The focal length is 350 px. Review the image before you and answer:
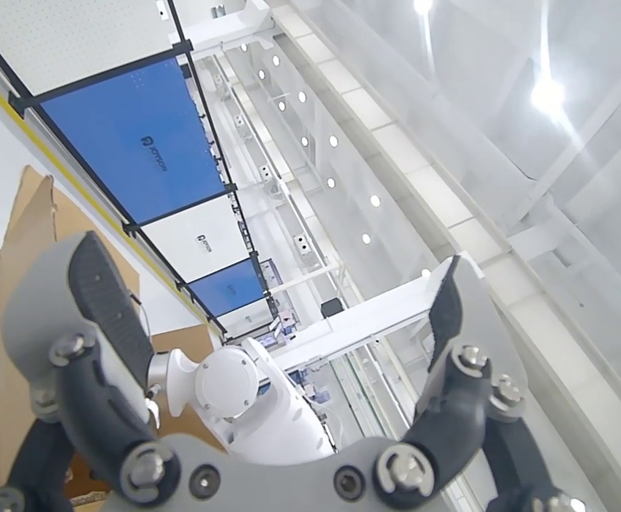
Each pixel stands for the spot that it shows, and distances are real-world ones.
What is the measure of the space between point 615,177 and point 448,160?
12.627 feet

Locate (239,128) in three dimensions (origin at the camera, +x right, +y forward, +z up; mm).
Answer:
(-2301, 10964, 4193)

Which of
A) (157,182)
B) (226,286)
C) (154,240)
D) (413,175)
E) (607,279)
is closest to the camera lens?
(157,182)

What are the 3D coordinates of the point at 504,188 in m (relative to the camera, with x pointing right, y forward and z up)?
(4.843, 8.930, 1.700)

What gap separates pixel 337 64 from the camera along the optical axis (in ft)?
35.55

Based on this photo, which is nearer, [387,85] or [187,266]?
[187,266]

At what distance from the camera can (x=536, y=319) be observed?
8.21 metres

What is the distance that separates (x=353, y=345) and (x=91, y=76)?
7.76 m

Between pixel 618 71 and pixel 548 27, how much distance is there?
1599mm

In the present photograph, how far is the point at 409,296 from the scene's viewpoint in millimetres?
8778

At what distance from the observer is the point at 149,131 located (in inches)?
98.47

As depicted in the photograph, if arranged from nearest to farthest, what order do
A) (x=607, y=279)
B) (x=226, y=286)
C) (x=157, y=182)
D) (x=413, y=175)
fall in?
(x=157, y=182) < (x=226, y=286) < (x=607, y=279) < (x=413, y=175)

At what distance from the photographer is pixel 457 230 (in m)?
9.02

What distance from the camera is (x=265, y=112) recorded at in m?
11.76

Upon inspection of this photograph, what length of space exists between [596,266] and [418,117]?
18.577 feet

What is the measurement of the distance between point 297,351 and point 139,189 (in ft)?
20.51

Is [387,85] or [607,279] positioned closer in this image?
[607,279]

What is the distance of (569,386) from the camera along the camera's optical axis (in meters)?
7.60

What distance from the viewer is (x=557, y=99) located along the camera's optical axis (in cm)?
712.7

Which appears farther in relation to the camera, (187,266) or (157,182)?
(187,266)

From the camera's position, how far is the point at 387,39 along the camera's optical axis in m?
9.90

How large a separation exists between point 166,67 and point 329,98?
9571 mm

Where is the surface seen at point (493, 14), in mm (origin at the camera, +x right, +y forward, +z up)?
(3978, 7326, 5256)
